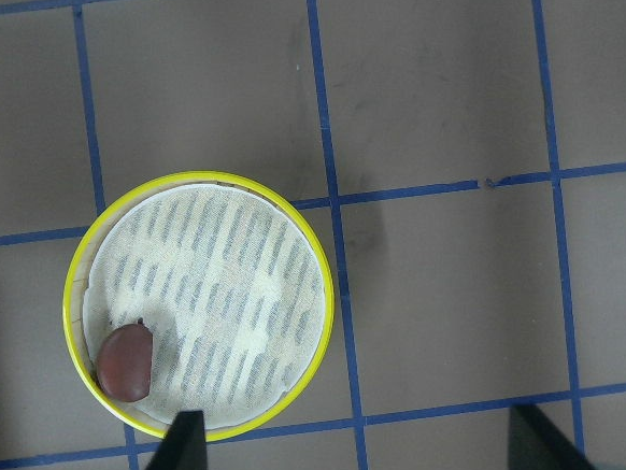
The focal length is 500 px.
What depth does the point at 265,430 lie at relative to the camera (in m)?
0.538

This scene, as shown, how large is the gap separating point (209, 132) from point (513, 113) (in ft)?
1.065

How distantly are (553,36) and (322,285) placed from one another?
14.48 inches

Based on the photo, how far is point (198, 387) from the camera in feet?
1.451

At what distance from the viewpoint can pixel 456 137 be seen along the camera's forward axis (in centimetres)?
52.8

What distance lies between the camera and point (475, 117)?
0.527 metres

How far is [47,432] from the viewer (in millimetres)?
537

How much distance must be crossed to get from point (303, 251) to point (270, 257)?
3.0 centimetres

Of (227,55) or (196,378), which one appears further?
(227,55)

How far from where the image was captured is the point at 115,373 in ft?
1.313

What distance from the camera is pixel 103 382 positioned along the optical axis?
403 mm

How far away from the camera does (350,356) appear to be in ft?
1.758

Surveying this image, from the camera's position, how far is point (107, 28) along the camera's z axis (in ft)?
1.708

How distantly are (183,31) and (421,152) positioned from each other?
280 mm

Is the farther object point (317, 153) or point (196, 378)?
point (317, 153)

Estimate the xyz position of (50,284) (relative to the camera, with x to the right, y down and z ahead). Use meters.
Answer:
(-0.279, 0.053, 0.531)

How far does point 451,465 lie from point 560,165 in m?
0.347

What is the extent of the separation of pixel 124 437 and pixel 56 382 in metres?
0.093

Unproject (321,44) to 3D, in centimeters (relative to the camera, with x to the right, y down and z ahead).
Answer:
(0.9, -20.1, 52.3)

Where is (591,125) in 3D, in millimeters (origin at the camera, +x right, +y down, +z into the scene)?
(298, -118, 527)
